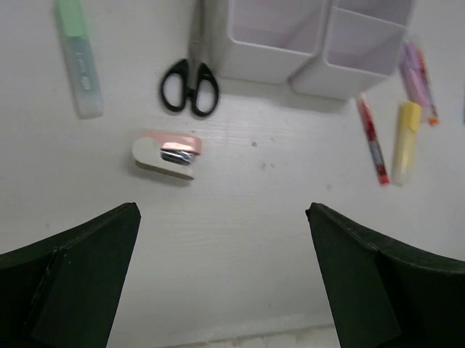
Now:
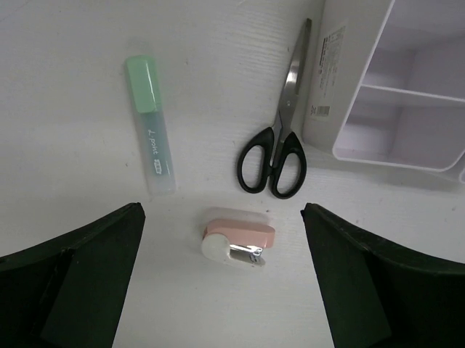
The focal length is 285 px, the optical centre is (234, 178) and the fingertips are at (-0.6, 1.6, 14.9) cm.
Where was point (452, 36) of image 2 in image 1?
out of view
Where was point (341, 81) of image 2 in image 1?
out of view
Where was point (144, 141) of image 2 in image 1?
[72, 63]
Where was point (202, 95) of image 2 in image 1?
[124, 33]
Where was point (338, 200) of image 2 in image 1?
[252, 121]
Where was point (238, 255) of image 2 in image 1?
[169, 159]
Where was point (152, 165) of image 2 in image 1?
[80, 83]
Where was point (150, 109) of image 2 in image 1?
[78, 34]
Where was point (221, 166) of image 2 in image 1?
[146, 93]
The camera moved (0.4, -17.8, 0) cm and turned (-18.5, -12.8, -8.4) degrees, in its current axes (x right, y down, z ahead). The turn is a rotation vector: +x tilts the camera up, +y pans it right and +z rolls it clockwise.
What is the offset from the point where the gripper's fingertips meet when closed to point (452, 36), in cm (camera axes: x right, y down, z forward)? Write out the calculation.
In image 1: out of view, so can't triangulate
Estimated depth ≈ 20.2 cm
Right of the camera ≈ 15.6 cm
Down from the camera ≈ -10.2 cm
From the fingertips = (right, down, depth) − fingertips = (15.6, -10.2, 20.2) − (-0.6, 1.6, 14.9) = (16.2, -11.8, 5.3) cm
Between the fingers? no
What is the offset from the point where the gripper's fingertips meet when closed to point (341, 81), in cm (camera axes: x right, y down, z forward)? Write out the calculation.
In image 1: out of view, so can't triangulate
Estimated depth ≈ 18.6 cm
Right of the camera = (x − centre x) × depth ÷ focal length = (341 − 234) × 18.6 ÷ 285 = 7.0 cm
Down from the camera = (y − centre y) × depth ÷ focal length = (81 − 178) × 18.6 ÷ 285 = -6.3 cm
From the fingertips = (right, down, depth) − fingertips = (7.0, -6.3, 18.6) − (-0.6, 1.6, 14.9) = (7.6, -7.9, 3.7) cm
Between the fingers? no
